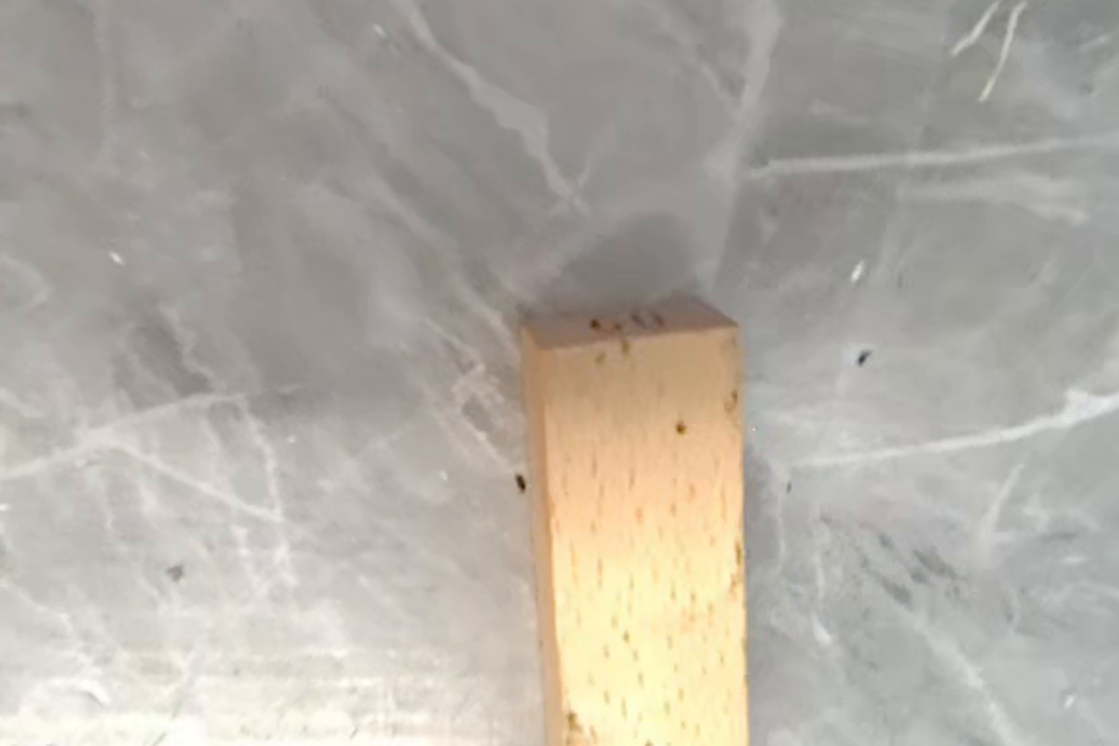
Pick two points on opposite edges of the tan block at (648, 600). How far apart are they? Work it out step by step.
Physical size ≈ 2.7 cm
Edge pixels: (536, 602), (746, 599)
Size in pixels = √((746 − 536)² + (602 − 599)²) = 210 px
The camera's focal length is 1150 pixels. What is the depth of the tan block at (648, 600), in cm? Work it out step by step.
Distance from the camera = focal length × physical size ÷ size in pixels = 1150 × 2.7 ÷ 210 = 14.8 cm
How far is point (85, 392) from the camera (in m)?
0.13
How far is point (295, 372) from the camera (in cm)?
13.8
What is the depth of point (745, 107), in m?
0.15
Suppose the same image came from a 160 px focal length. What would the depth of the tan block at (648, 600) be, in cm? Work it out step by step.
Distance from the camera = focal length × physical size ÷ size in pixels = 160 × 2.7 ÷ 210 = 2.1 cm
